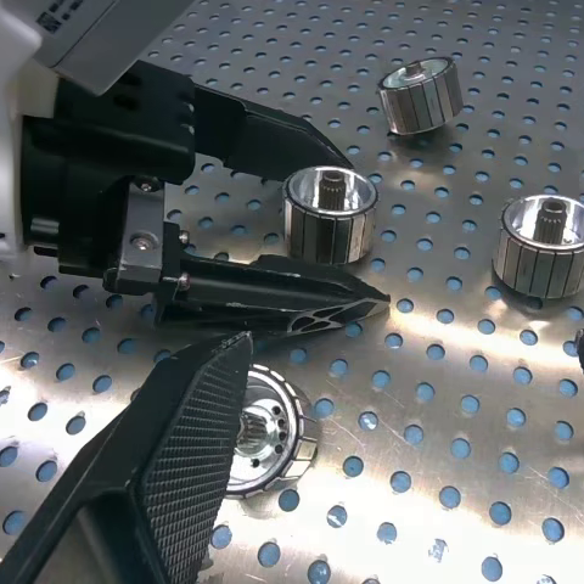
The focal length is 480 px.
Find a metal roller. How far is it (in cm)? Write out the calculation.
Pixel: (550, 231)
Edges: (538, 296), (557, 196)
Size in pixels = √((557 - 538)² + (296 - 196)²) = 102 px
True size ≈ 3.8 cm
Distance = focal length · true size / size in pixels = 480 · 3.8 / 102 = 17.9 cm
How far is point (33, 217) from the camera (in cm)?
12.4
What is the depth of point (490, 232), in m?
0.212
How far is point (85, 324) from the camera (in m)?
0.182
